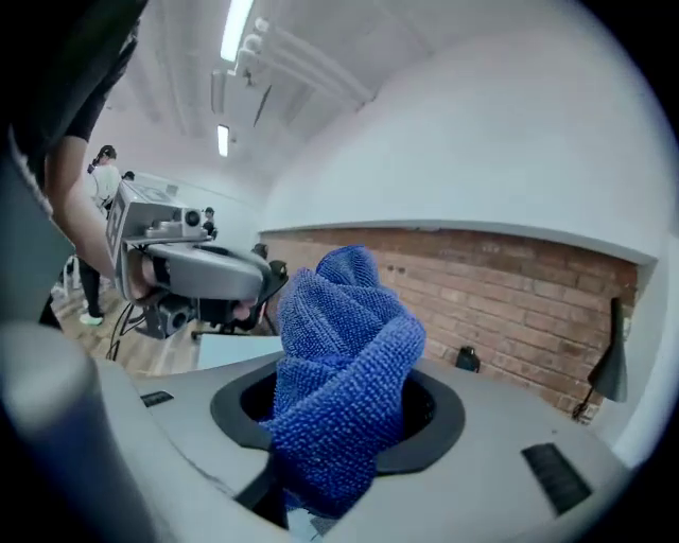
pixel (363, 178) depth: 100 cm
pixel (327, 161) z distance from camera: 151 cm
lens-to-pixel (444, 196) distance: 57 cm
farthest of pixel (247, 146) and pixel (376, 143): pixel (247, 146)
pixel (472, 322) camera distance: 52 cm
3D dist pixel (363, 178) to pixel (444, 196): 60 cm
spatial distance pixel (397, 349) to pixel (247, 146): 424 cm
